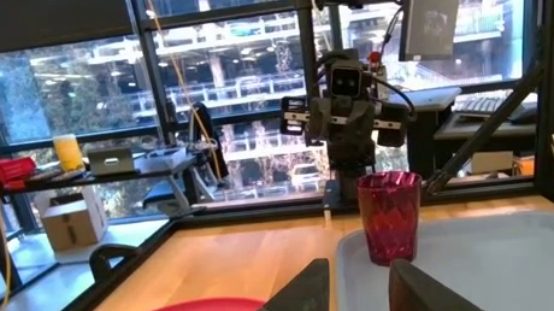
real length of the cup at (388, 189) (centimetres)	13.1
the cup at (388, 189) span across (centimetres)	7.6
